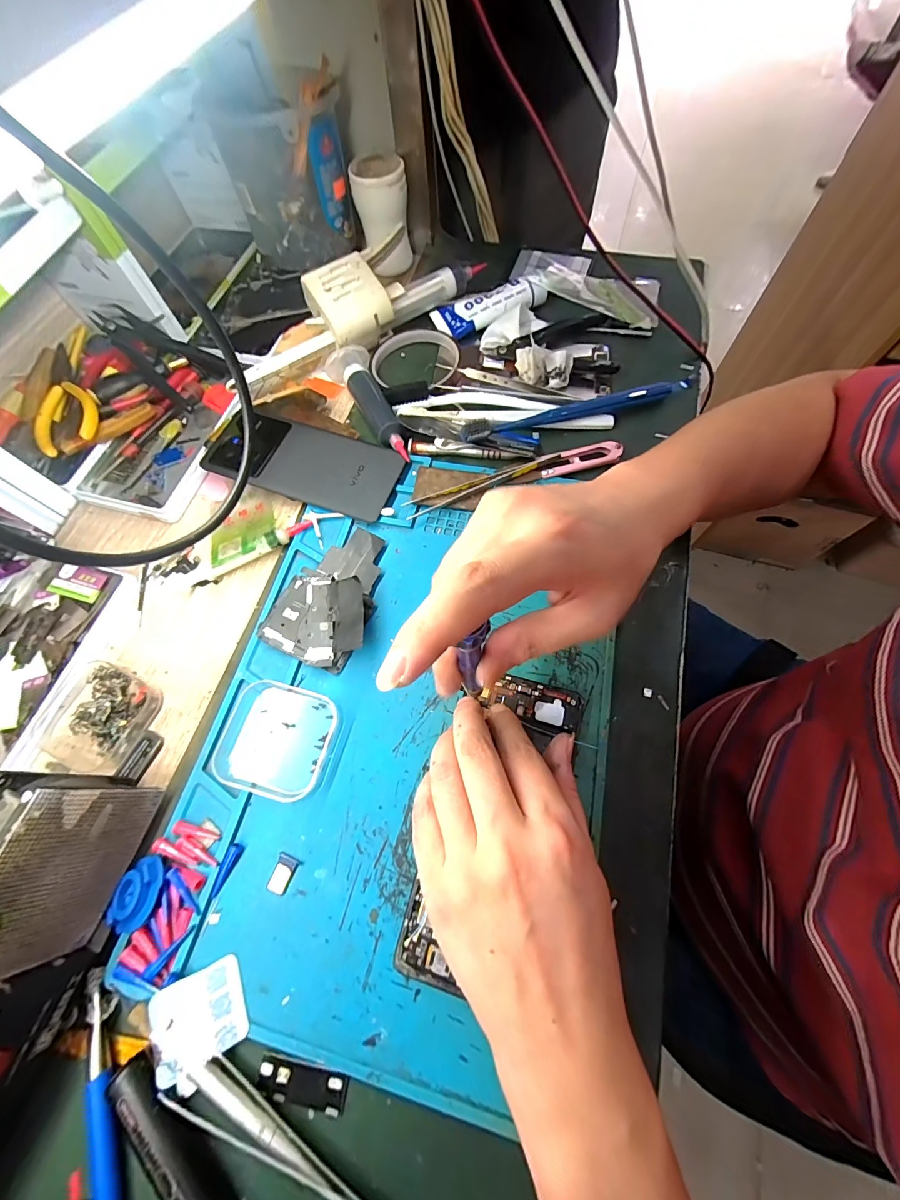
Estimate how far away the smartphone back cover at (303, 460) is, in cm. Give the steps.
Endpoints: (218, 435), (395, 492)
Physical size ≈ 15.5 cm
Size in pixels = √((395 − 218)² + (492 − 435)²) = 186 px
Focal length ≈ 410 px
Depth = focal length × physical size ÷ size in pixels = 410 × 15.5 ÷ 186 = 34.2 cm
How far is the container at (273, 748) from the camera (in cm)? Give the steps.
Endpoints: (294, 686), (255, 795)
Physical size ≈ 7.3 cm
Size in pixels = √((294 − 255)² + (795 − 686)²) = 116 px
Depth = focal length × physical size ÷ size in pixels = 410 × 7.3 ÷ 116 = 25.8 cm
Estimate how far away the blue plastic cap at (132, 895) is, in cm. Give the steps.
Endpoints: (152, 854), (118, 936)
Physical size ≈ 4.9 cm
Size in pixels = √((152 − 118)² + (936 − 854)²) = 89 px
Depth = focal length × physical size ÷ size in pixels = 410 × 4.9 ÷ 89 = 22.6 cm
